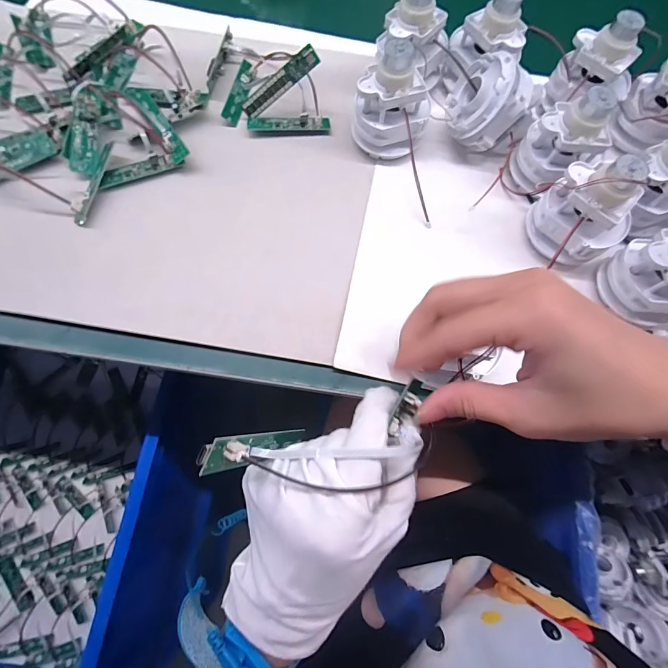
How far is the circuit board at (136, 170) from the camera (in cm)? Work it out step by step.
Edge pixels: (99, 184), (184, 160)
Actual span ≈ 8.3 cm
Apparent span = √((184 - 99)² + (184 - 160)²) = 88 px
Focal length ≈ 360 px
Distance from the camera = focal length × actual span / apparent span = 360 × 8.3 / 88 = 34.0 cm
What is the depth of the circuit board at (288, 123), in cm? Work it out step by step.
Edge pixels: (246, 125), (330, 125)
Actual span ≈ 8.4 cm
Apparent span = 330 - 246 = 84 px
Distance from the camera = focal length × actual span / apparent span = 360 × 8.4 / 84 = 36.0 cm
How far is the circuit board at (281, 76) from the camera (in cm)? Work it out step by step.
Edge pixels: (244, 112), (316, 52)
Actual span ≈ 9.0 cm
Apparent span = √((316 - 244)² + (112 - 52)²) = 94 px
Distance from the camera = focal length × actual span / apparent span = 360 × 9.0 / 94 = 34.5 cm
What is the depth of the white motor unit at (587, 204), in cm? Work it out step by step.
Edge pixels: (642, 155), (543, 257)
Actual span ≈ 11.5 cm
Apparent span = √((642 - 543)² + (257 - 155)²) = 142 px
Distance from the camera = focal length × actual span / apparent span = 360 × 11.5 / 142 = 29.2 cm
